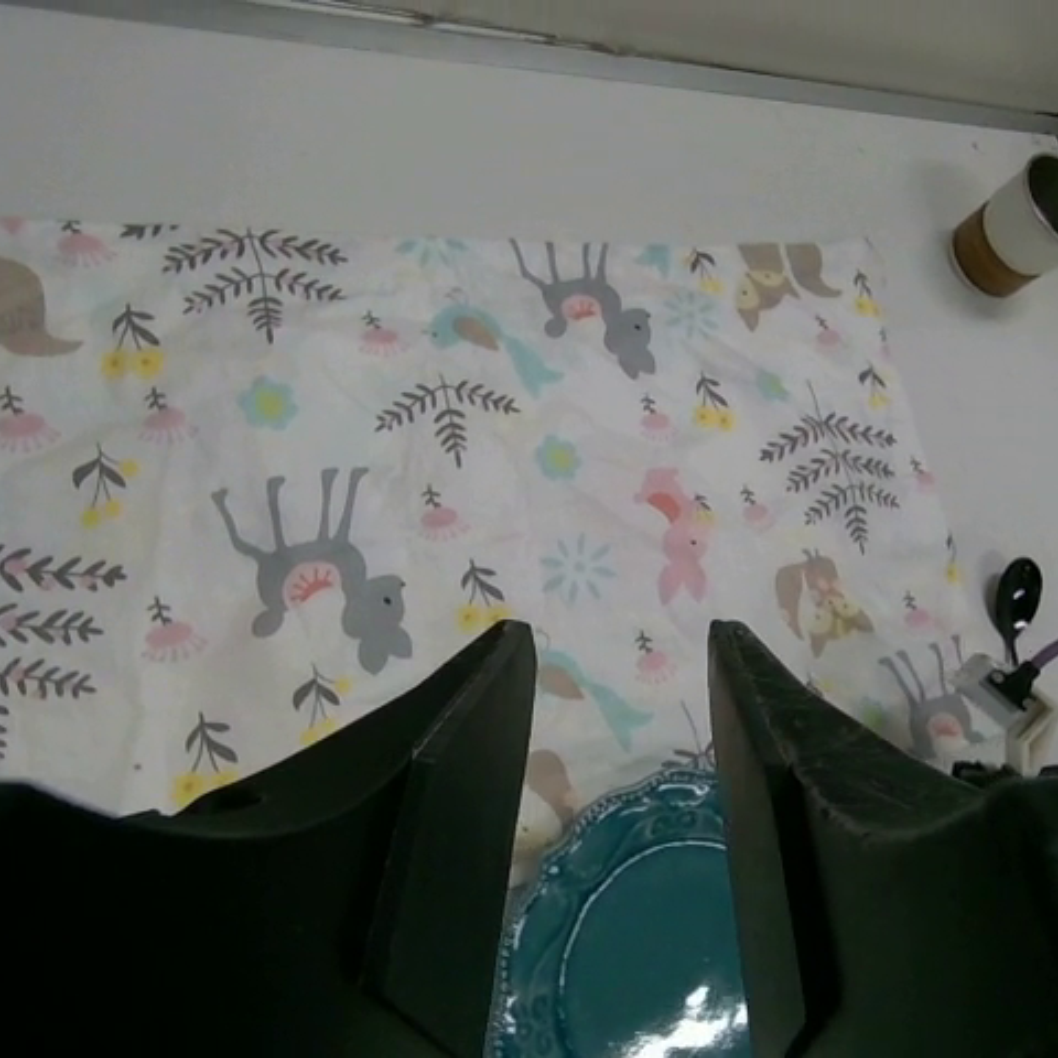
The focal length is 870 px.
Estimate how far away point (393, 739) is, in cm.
9.1
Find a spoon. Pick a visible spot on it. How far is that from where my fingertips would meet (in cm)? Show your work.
Where the fingertips would meet: at (616, 635), depth: about 14.9 cm
Spoon: at (1019, 585), depth: about 57.4 cm
Ahead = object depth - fingertip depth = 57.4 - 14.9 = 42.5 cm
Right of the fingertips: about 25.3 cm
Down from the fingertips: about 1.3 cm
Straight-line distance = sqrt(ahead^2 + right^2 + down^2) = sqrt(42.5^2 + 25.3^2 + 1.3^2) = 49.5 cm
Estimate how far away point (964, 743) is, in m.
0.541
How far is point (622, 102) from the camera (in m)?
0.567
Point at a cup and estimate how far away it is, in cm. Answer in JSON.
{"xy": [1043, 214], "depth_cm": 61.7}
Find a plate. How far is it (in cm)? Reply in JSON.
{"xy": [622, 964], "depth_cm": 41.2}
